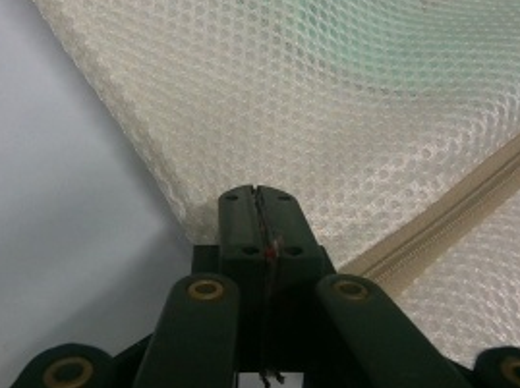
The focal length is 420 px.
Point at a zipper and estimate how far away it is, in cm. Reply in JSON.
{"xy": [401, 255], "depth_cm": 10.6}
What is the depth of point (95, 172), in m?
0.12
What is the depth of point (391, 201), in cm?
10.9
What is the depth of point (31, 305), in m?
0.10
